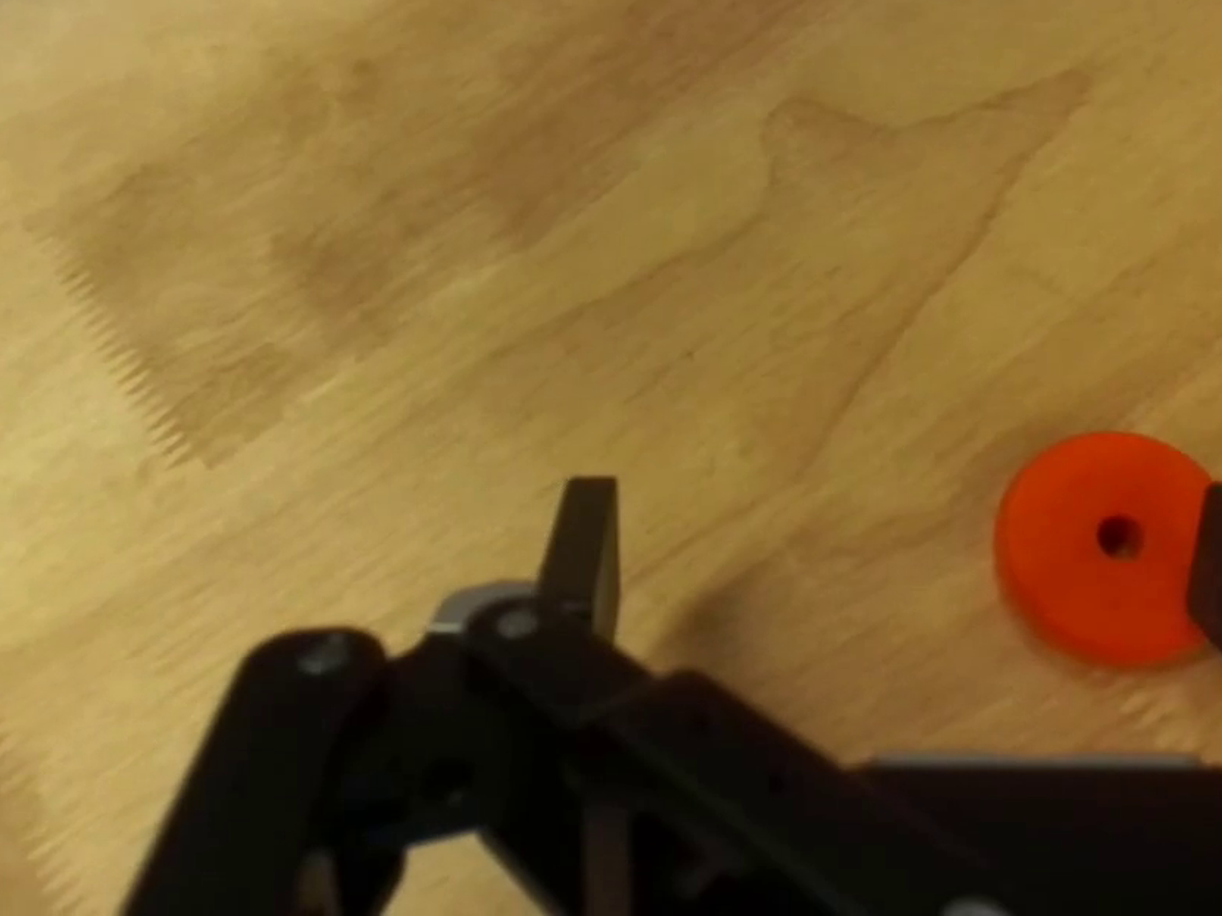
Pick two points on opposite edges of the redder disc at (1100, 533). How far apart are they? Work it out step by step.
Physical size ≈ 3.7 cm
Endpoints: (1096, 662), (1104, 433)
Size in pixels = √((1104 − 1096)² + (662 − 433)²) = 229 px
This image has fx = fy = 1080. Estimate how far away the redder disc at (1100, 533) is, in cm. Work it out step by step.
Distance = focal length × physical size ÷ size in pixels = 1080 × 3.7 ÷ 229 = 17.4 cm
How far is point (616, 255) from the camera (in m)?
0.208
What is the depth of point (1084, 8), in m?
0.219
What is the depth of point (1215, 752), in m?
0.164
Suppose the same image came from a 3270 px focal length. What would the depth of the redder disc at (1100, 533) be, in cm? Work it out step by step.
Distance = focal length × physical size ÷ size in pixels = 3270 × 3.7 ÷ 229 = 52.8 cm
